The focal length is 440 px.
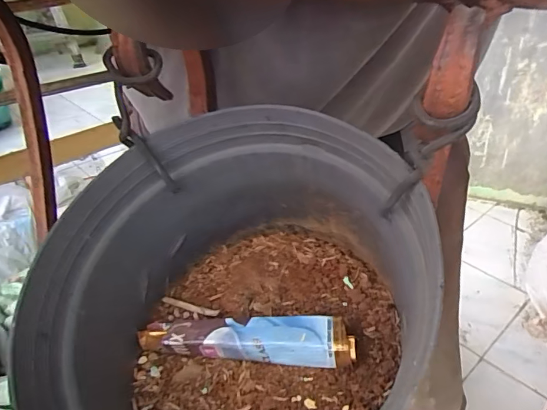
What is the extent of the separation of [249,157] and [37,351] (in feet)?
0.367

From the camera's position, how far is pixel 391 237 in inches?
7.12

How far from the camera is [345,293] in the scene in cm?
21.6

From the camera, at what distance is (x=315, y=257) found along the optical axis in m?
0.234

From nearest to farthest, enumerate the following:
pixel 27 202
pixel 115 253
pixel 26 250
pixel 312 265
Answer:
pixel 115 253
pixel 312 265
pixel 26 250
pixel 27 202

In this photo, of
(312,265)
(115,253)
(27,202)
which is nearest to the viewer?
(115,253)

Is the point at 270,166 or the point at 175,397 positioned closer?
the point at 175,397

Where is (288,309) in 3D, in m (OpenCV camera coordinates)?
(0.008, 0.051, 0.216)

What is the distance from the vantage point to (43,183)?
0.317 metres

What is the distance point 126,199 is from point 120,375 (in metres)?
0.075

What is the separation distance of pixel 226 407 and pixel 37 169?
0.218 m

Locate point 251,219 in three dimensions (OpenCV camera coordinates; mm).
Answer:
(-11, 8, 241)

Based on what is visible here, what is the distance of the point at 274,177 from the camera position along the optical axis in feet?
0.699

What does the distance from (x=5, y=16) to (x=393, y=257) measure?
0.846 ft

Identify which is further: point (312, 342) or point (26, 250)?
point (26, 250)

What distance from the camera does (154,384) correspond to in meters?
0.195

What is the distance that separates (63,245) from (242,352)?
0.086 meters

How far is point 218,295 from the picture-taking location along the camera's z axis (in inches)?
8.99

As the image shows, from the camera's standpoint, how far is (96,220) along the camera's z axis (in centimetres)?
19.6

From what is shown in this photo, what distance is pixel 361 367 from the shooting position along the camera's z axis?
186 millimetres

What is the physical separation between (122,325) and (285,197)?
9.6 centimetres

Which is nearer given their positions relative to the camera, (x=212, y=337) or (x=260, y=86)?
(x=212, y=337)

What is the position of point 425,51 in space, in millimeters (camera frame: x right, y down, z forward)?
(98, -99, 278)
